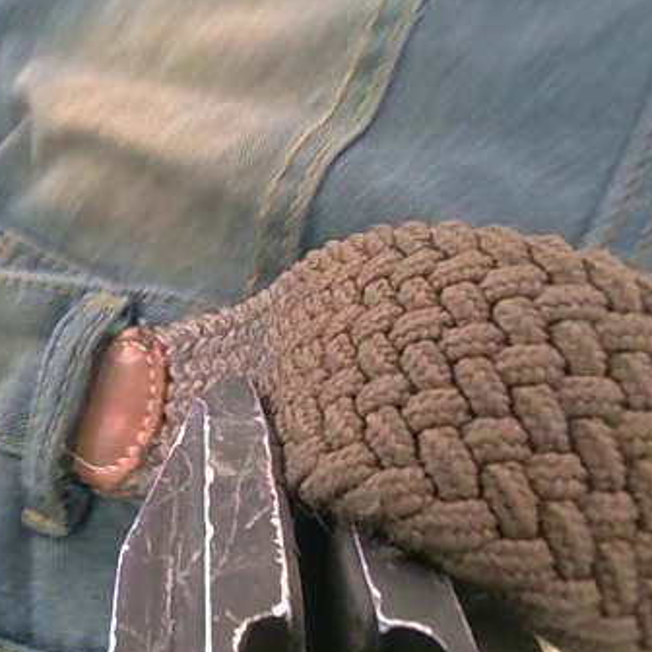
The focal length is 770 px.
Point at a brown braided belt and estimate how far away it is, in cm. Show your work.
Position in the image: (509, 402)
Edges: (465, 579), (635, 271)
Size in the image = sqrt((635 - 465)^2 + (579 - 271)^2) = 352 px
Actual size: about 3.0 cm
Depth = focal length * actual size / size in the image = 770 * 3.0 / 352 = 6.6 cm
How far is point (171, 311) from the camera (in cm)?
16.0
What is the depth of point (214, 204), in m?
0.17
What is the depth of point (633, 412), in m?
0.06
